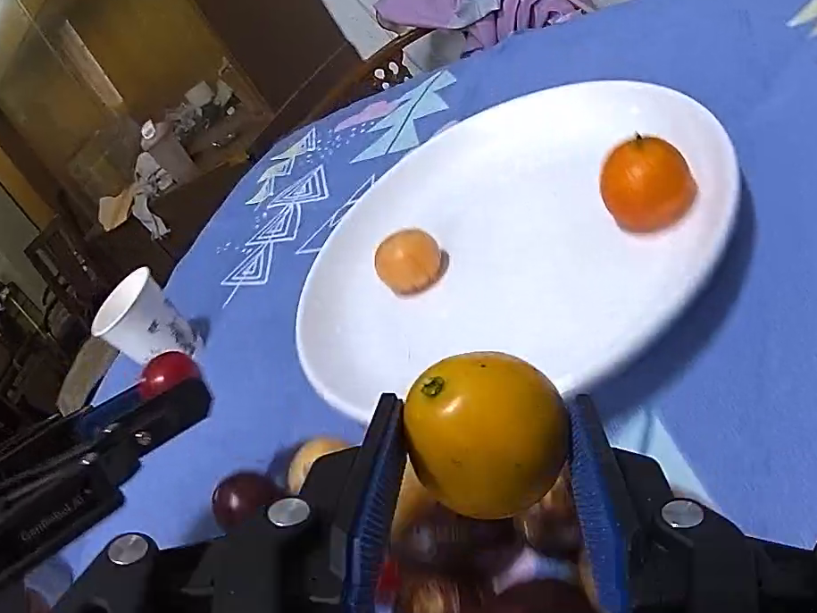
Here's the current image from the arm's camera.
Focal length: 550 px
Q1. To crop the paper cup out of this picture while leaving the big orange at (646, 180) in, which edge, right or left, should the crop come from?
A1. Left.

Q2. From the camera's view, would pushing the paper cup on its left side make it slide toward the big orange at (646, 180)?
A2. Yes.

